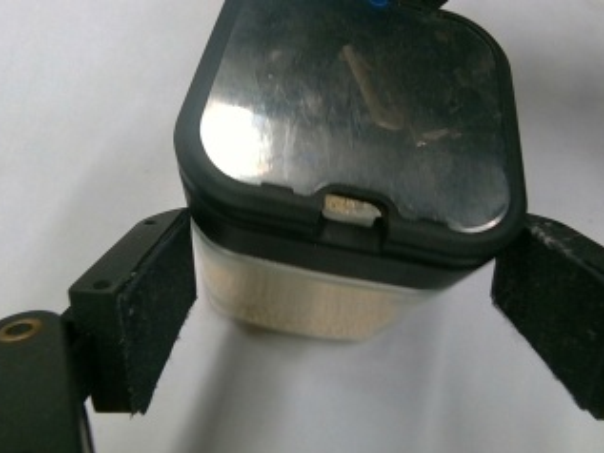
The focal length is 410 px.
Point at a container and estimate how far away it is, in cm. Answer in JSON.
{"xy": [345, 134], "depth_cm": 9.0}
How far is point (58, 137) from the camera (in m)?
0.173
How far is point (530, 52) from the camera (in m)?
0.243
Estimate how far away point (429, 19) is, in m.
0.093
